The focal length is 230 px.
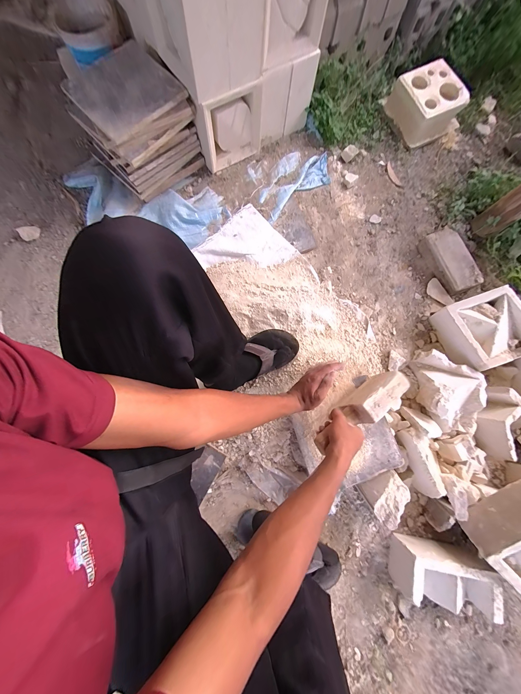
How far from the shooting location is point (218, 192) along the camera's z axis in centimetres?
80.7

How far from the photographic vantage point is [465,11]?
2.997ft

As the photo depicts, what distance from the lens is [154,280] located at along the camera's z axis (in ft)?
0.724

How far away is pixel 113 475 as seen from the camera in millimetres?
284

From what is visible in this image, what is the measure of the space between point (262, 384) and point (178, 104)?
31.31 inches

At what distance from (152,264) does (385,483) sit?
0.691 m

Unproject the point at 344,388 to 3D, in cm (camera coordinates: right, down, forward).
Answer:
(22.6, 11.2, 62.7)

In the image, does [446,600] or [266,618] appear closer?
[266,618]

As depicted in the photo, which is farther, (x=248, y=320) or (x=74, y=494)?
(x=248, y=320)

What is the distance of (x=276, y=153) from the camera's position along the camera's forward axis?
87.0 centimetres

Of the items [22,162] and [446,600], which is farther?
[22,162]

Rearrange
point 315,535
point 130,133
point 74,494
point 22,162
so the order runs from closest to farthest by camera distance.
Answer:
point 74,494 < point 315,535 < point 130,133 < point 22,162

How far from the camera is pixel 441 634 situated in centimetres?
57.1

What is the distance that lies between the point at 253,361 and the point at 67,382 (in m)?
0.405

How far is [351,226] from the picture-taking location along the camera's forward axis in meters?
0.842

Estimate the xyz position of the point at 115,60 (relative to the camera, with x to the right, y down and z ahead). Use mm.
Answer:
(-369, -730, 593)

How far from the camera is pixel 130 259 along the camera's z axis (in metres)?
0.210

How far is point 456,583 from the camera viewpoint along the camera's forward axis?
1.714ft

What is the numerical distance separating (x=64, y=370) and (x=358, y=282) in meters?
0.805

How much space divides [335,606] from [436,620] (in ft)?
0.825

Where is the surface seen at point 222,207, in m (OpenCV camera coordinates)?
(-0.129, -0.473, 0.792)

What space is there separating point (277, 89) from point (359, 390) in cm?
95.4

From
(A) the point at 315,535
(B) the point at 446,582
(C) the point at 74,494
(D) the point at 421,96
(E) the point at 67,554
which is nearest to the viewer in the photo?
(E) the point at 67,554
